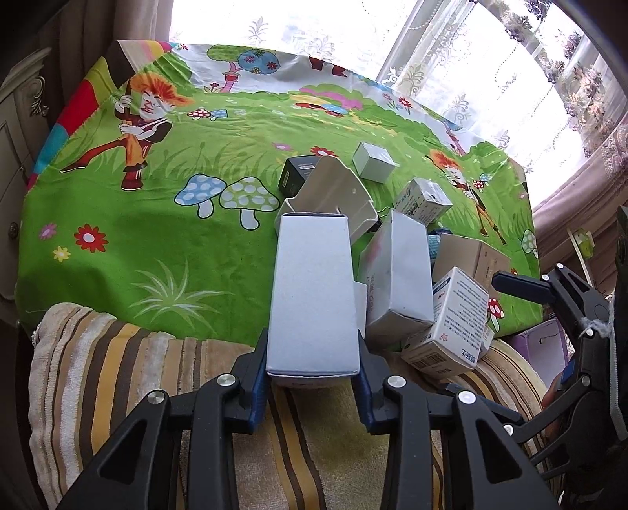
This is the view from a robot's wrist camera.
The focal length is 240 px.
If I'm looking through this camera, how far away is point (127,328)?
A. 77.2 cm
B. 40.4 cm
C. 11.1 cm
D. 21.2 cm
C

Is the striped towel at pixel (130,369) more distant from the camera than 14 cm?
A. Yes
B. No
B

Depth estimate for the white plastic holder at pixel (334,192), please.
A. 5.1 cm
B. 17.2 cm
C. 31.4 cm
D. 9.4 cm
B

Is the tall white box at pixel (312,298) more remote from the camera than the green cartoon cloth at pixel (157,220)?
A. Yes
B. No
B

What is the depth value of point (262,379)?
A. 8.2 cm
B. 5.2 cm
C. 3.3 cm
A

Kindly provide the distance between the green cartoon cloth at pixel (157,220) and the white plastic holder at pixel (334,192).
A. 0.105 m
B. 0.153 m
B

